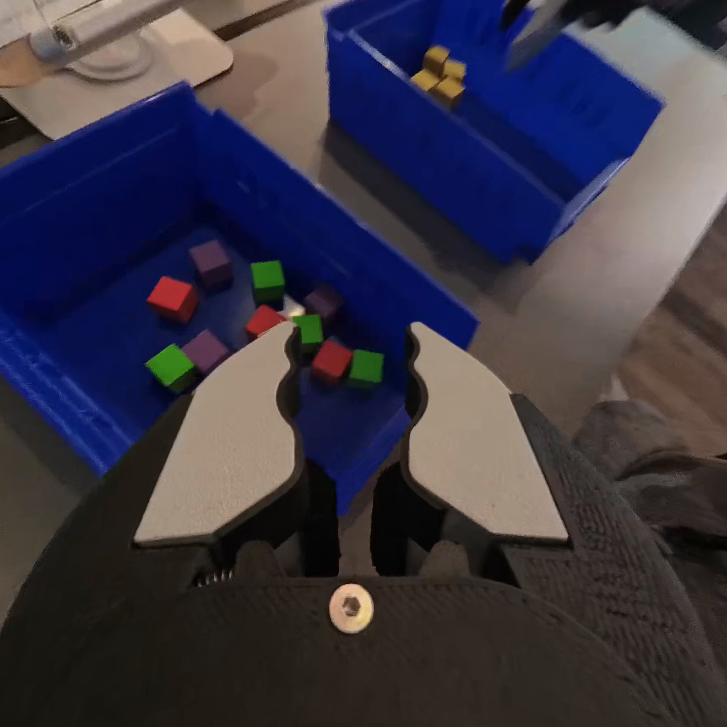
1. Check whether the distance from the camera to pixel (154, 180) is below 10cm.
no
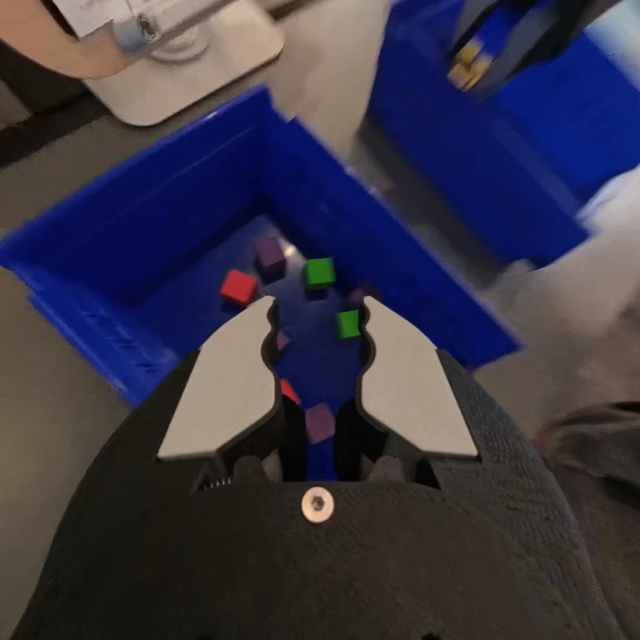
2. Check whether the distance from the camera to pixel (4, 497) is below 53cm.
yes
